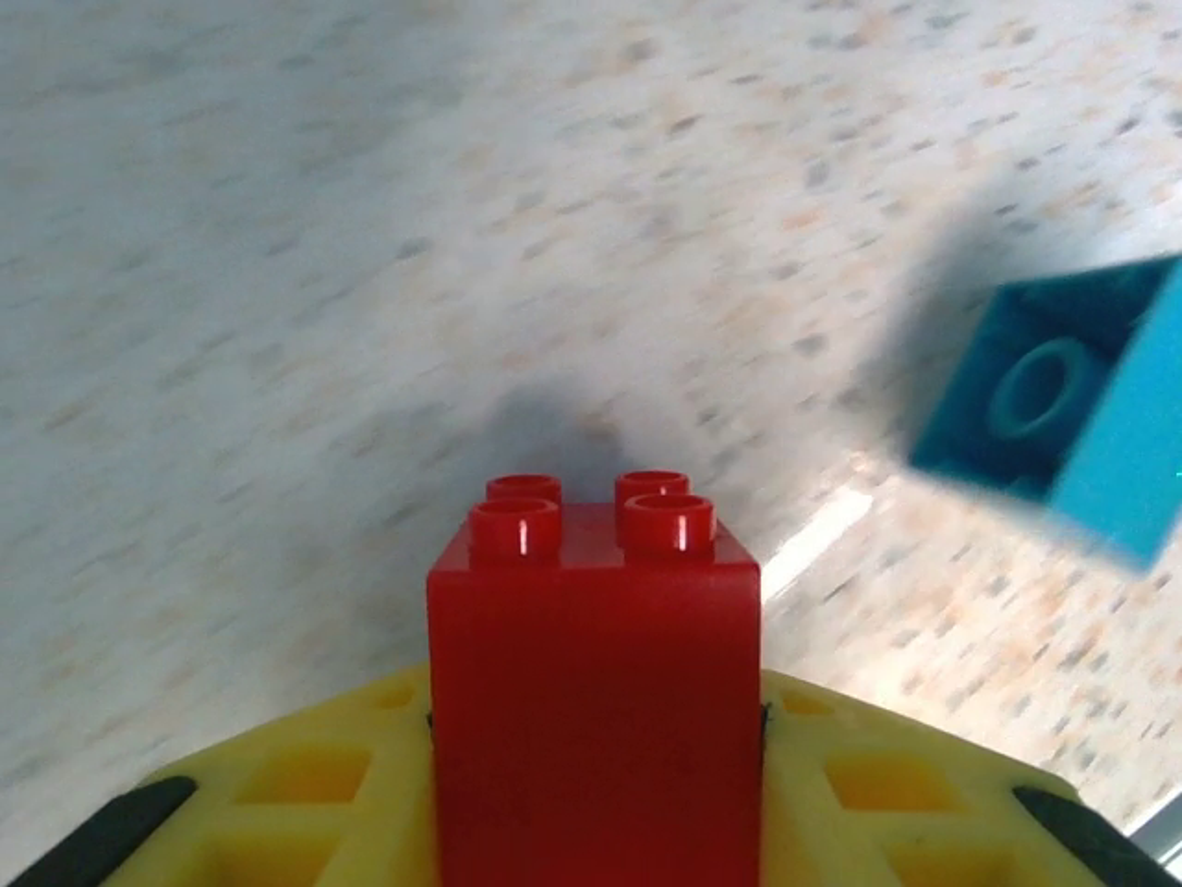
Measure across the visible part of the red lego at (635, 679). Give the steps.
Actual size ≈ 3.0 cm
Opposite edges: (433, 679), (758, 679)
Apparent size = 758 - 433 = 325 px
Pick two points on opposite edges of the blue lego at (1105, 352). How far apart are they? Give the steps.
Actual size ≈ 3.0 cm
Opposite edges: (1036, 504), (1147, 262)
Apparent size = √((1147 - 1036)² + (504 - 262)²) = 266 px
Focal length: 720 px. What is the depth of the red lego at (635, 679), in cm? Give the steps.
Depth = focal length · actual size / apparent size = 720 · 3.0 / 325 = 6.6 cm
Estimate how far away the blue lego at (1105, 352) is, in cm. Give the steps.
Depth = focal length · actual size / apparent size = 720 · 3.0 / 266 = 8.1 cm
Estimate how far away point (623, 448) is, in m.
0.105
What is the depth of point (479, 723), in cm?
6.7
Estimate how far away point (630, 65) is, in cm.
9.9
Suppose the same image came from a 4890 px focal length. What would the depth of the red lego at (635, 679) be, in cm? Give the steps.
Depth = focal length · actual size / apparent size = 4890 · 3.0 / 325 = 45.1 cm
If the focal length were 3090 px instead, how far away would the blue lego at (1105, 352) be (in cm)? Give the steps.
Depth = focal length · actual size / apparent size = 3090 · 3.0 / 266 = 34.8 cm
